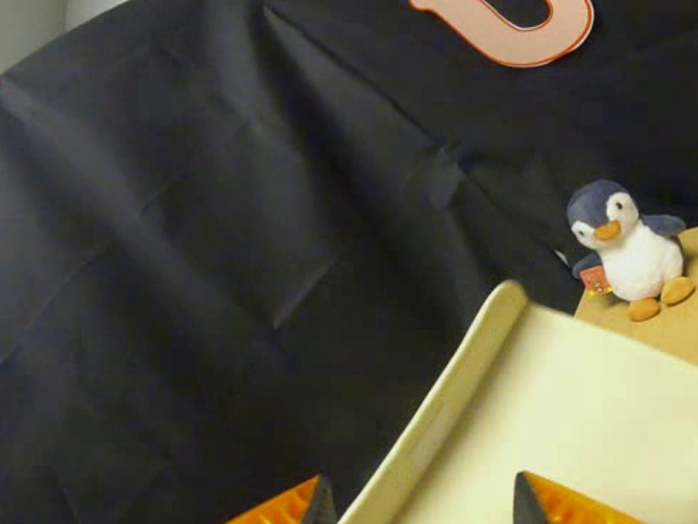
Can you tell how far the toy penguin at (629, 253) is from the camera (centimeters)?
It's roughly 57.2 cm from the lens.
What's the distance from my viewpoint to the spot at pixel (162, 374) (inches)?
Looks like 32.0 in.
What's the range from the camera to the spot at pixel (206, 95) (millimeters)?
It's 986 mm away.
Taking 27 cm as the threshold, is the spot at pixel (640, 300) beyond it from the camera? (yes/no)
Yes.
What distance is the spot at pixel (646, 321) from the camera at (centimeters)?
Roughly 59.0 cm.
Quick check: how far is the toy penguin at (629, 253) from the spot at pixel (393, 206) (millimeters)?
Straight line: 597 mm.
